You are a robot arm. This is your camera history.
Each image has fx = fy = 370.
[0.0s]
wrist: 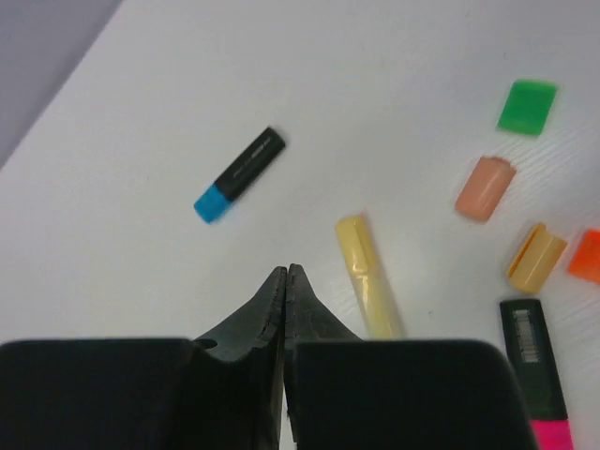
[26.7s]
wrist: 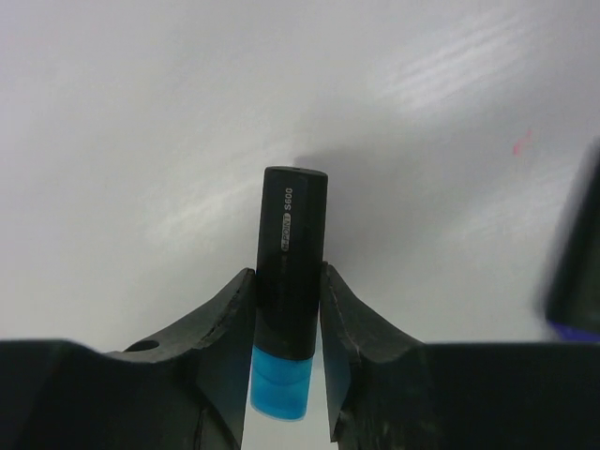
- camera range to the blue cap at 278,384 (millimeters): 132
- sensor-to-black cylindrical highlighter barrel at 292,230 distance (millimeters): 131
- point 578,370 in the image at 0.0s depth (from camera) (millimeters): 229
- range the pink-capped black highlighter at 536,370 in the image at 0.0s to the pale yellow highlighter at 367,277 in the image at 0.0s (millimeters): 120
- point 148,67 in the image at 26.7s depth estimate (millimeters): 159
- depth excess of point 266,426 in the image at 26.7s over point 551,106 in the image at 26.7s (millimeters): 57
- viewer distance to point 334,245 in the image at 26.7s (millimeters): 166
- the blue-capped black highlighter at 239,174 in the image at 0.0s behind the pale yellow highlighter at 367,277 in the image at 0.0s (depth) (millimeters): 51
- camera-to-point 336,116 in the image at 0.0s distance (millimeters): 303
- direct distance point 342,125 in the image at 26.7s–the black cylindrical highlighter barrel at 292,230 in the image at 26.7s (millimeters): 52
